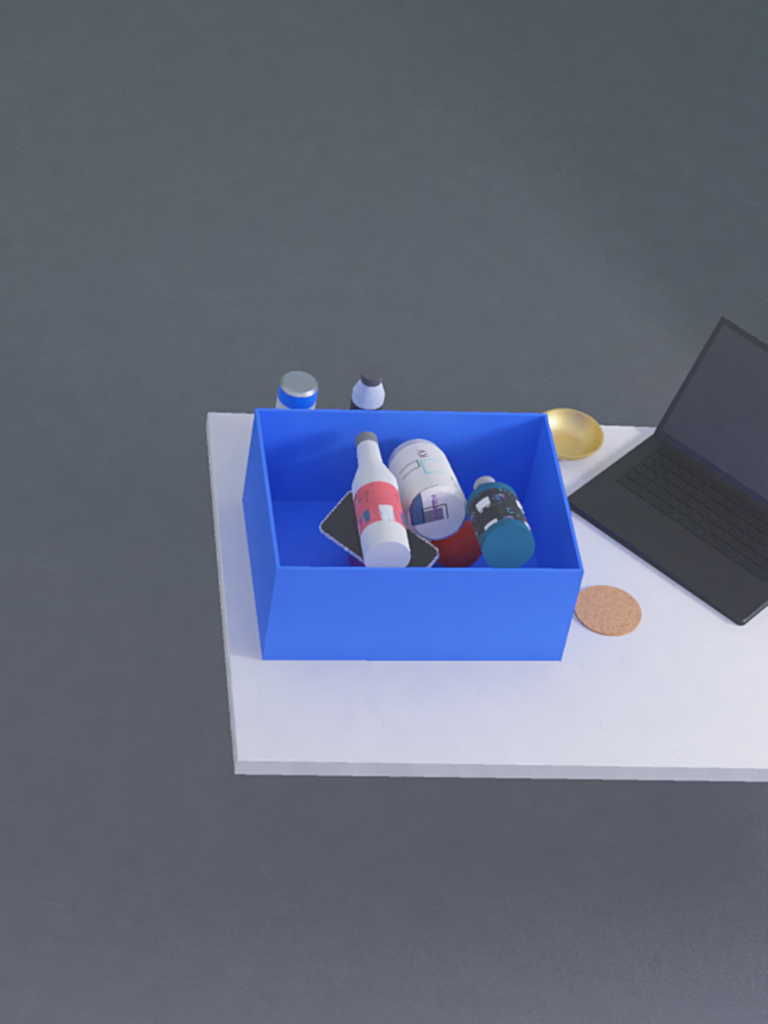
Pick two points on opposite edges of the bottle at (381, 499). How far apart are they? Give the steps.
True span ≈ 5.9 cm
Endpoints: (354, 504), (398, 497)
Span in the image = sqrt((398 - 354)^2 + (504 - 497)^2) = 45 px
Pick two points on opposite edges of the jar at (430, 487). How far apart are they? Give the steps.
True span ≈ 7.8 cm
Endpoints: (401, 501), (454, 476)
Span in the image = sqrt((454 - 401)^2 + (501 - 476)^2) = 59 px
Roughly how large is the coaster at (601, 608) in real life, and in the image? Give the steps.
True span ≈ 8.9 cm
Endpoints: (576, 602), (640, 618)
Span in the image = sqrt((640 - 576)^2 + (618 - 602)^2) = 66 px
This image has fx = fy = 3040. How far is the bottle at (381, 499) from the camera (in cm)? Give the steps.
Distance = focal length * true span / span in the image = 3040 * 5.9 / 45 = 398.6 cm
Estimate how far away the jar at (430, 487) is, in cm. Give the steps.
Distance = focal length * true span / span in the image = 3040 * 7.8 / 59 = 401.9 cm
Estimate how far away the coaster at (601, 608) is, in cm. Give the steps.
Distance = focal length * true span / span in the image = 3040 * 8.9 / 66 = 409.9 cm
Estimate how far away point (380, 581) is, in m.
3.885
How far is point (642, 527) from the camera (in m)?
4.225
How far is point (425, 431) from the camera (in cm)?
411.9
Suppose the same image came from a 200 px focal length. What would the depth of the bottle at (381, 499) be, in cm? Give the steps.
Distance = focal length * true span / span in the image = 200 * 5.9 / 45 = 26.2 cm
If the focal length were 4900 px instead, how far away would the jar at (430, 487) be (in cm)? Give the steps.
Distance = focal length * true span / span in the image = 4900 * 7.8 / 59 = 647.8 cm
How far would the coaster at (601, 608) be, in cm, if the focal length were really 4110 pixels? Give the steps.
Distance = focal length * true span / span in the image = 4110 * 8.9 / 66 = 554.2 cm
